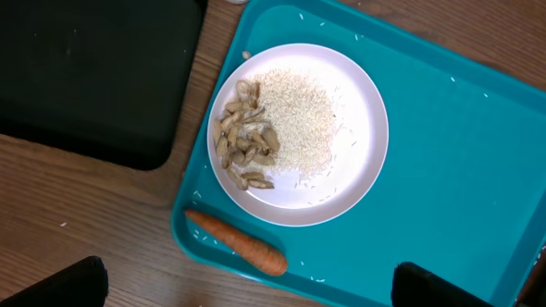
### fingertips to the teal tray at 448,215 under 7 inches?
no

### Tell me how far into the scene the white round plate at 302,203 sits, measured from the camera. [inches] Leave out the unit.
13.2

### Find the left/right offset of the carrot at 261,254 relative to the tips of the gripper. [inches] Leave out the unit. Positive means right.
+0.5

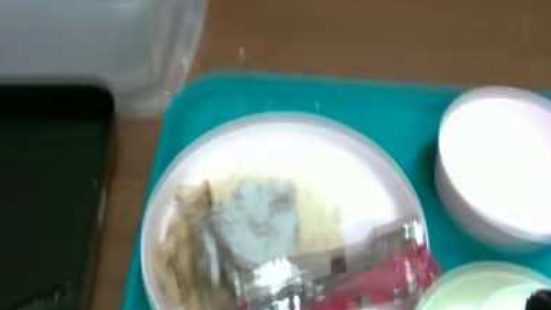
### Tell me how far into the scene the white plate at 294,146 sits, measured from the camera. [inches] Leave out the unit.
14.1

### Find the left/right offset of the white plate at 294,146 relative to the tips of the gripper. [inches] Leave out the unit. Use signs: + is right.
-0.3

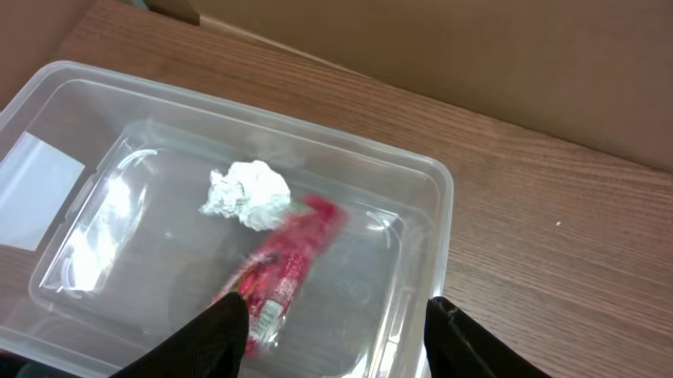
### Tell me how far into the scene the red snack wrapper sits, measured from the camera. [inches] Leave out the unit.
11.2

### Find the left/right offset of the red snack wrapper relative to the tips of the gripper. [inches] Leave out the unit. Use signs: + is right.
-2.3

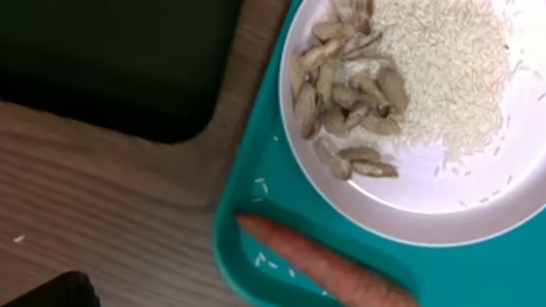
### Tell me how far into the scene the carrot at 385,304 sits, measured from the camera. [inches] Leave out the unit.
12.6

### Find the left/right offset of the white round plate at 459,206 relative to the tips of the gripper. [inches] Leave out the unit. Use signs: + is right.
+2.6

